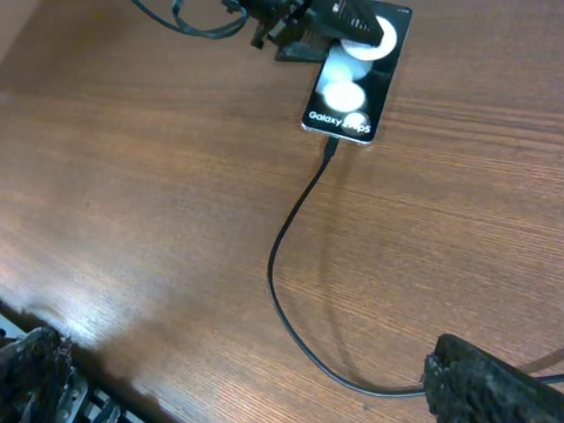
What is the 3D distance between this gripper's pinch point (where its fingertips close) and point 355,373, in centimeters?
23.0

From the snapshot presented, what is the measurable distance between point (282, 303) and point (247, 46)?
0.335 metres

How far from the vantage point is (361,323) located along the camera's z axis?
31.0 centimetres

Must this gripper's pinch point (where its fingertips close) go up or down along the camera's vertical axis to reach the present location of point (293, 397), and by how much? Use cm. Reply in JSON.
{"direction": "down", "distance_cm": 11.4}

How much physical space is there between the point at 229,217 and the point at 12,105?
56.3cm

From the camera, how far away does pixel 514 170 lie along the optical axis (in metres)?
0.316

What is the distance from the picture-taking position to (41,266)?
46.8 centimetres

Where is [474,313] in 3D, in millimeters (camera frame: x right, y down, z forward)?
(138, 73, 286)

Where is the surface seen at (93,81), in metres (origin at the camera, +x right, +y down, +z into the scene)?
(-0.307, -0.212, 0.594)

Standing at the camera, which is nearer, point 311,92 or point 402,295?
point 402,295

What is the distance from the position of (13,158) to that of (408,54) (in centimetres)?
61.0

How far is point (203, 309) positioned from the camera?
0.364m

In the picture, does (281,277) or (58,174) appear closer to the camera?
(281,277)

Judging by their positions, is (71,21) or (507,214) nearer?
(507,214)

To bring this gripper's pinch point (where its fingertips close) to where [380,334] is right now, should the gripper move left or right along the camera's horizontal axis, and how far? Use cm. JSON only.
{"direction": "right", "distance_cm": 8.3}

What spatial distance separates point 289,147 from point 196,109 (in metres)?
0.152

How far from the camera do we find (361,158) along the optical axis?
0.367 m

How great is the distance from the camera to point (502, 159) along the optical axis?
12.67 inches

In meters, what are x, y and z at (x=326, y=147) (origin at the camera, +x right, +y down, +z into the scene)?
(0.043, -0.064, 0.383)

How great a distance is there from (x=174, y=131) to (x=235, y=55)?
0.126 m

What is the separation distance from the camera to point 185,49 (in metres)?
0.537

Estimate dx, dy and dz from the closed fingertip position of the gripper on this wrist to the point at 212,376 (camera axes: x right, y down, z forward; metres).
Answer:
(-0.054, 0.112, 0.240)

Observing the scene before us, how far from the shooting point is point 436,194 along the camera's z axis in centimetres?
33.0

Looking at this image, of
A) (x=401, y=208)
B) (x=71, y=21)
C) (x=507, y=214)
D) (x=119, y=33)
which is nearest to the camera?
(x=507, y=214)

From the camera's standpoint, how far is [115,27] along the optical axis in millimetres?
636

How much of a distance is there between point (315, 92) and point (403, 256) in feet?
0.649

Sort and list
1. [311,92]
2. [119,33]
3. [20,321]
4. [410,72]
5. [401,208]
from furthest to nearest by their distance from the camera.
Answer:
[119,33], [20,321], [311,92], [410,72], [401,208]
